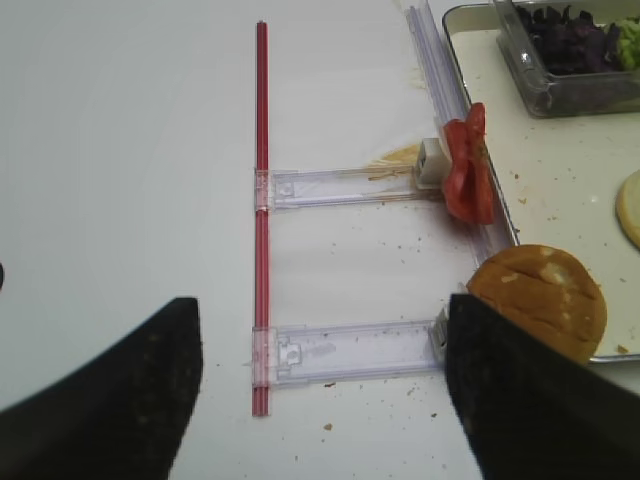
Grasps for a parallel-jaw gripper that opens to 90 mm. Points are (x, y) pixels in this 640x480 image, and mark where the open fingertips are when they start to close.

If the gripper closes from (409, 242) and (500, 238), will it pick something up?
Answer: No

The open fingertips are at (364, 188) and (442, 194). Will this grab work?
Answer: No

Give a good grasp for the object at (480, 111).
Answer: [[392, 155], [508, 143]]

